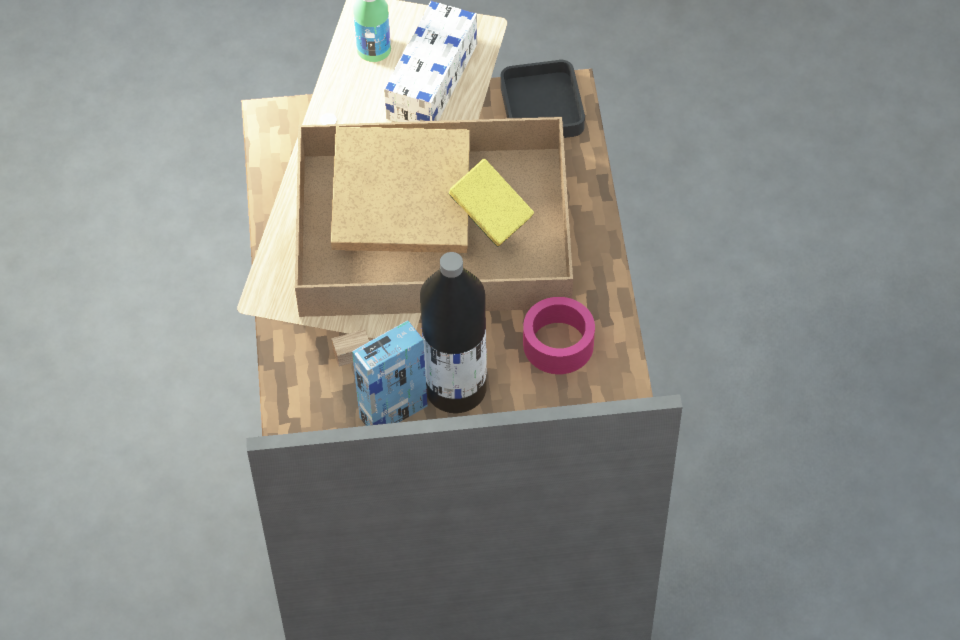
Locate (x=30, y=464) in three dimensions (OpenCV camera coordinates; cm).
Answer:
(-80.4, 25.8, 371.7)

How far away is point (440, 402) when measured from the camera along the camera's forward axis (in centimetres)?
293.8

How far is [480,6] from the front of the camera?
4.315 meters

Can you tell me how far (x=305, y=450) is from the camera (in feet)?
8.999

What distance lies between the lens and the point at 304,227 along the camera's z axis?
3133 millimetres

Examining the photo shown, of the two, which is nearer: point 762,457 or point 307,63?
point 762,457

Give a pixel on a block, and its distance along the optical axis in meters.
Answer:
[348,345], 2.983 meters

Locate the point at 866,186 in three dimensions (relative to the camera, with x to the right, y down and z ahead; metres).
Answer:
(0.752, -0.260, 4.044)

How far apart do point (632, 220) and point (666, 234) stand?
72mm

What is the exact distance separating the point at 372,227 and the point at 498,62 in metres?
1.269

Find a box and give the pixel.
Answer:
(391, 376)

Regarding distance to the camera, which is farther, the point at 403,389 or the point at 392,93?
the point at 392,93

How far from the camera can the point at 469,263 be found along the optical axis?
10.147 ft

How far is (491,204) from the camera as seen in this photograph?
303.0 centimetres

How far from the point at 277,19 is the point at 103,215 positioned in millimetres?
590

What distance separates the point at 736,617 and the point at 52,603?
46.06 inches

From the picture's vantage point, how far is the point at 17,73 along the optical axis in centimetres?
422.6

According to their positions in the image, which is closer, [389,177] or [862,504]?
[389,177]

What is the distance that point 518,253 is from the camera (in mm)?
3102
